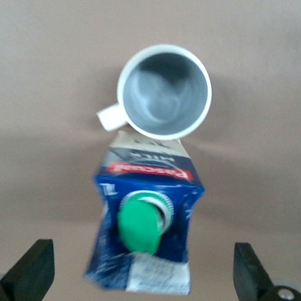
How far left or right of the fingertips is the cup at pixel column 163, row 93? Tell me briefly.
For the cup at pixel column 163, row 93: 1.0 cm to the right.
Tell the distance of the fingers tips to the milk at pixel column 145, row 227. Tell me briefly.
Looks like 2.2 cm.
Please report the distance between the lens and the cup at pixel column 163, row 93. Tell me briefly.
About 36.2 cm from the camera.
